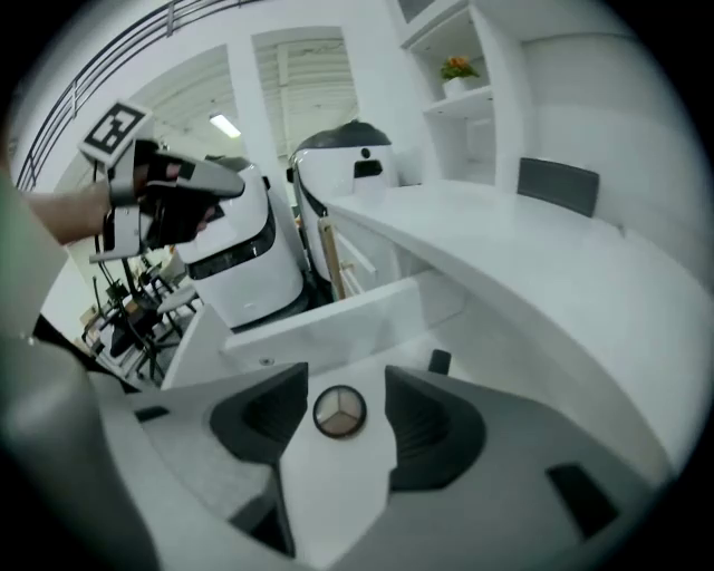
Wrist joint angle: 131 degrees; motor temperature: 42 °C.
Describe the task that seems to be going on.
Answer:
Someone seems to be using hand-held grippers to handle small items in or around an open white drawer.
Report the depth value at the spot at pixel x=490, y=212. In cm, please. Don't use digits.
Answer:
Seventeen centimetres
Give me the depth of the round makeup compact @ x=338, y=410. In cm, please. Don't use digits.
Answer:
Thirteen centimetres
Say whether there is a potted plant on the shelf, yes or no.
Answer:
Yes, there is.
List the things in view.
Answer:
In view are gripper jaws, a small round object, a small black object, an open white drawer, a white desk, a potted plant on a shelf, a dark screen or panel, white robot-like machines, a railing and a person's arm with another gripper.
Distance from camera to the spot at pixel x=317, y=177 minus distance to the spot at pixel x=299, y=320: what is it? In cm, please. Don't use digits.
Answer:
Sixty centimetres
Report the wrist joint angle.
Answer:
The wrist joint angle is 131 degrees.
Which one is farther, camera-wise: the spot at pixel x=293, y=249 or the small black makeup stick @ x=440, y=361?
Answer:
The spot at pixel x=293, y=249
